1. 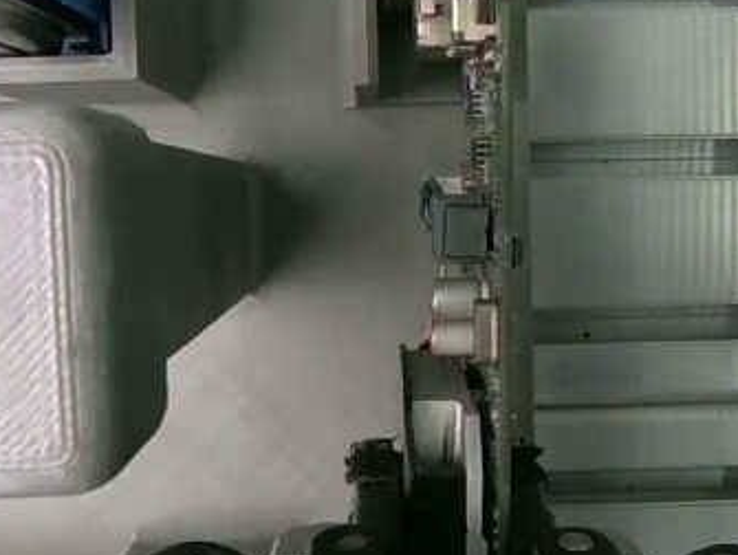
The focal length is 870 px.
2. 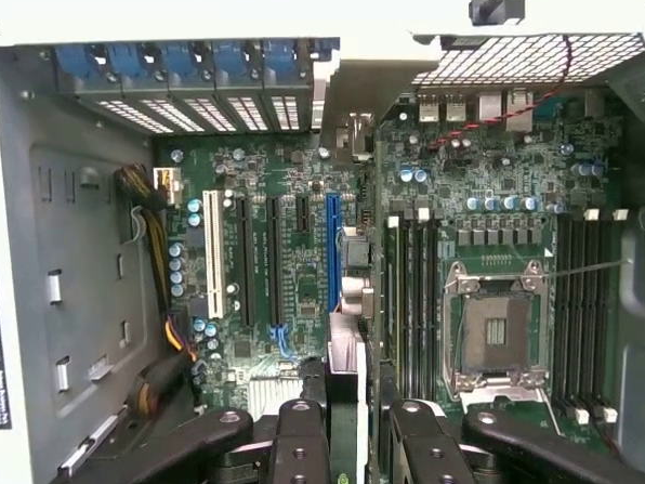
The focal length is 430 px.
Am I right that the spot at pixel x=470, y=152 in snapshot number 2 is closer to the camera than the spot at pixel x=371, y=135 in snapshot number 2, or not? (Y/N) N
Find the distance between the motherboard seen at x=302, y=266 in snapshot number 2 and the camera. Estimated at 0.298 m.
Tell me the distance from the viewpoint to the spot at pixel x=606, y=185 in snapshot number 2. Roughly 0.300 m.
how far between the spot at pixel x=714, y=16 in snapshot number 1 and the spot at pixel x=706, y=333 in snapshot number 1 Roughly 0.075 m.
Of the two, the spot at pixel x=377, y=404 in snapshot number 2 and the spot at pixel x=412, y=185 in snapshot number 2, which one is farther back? My answer is the spot at pixel x=412, y=185 in snapshot number 2.
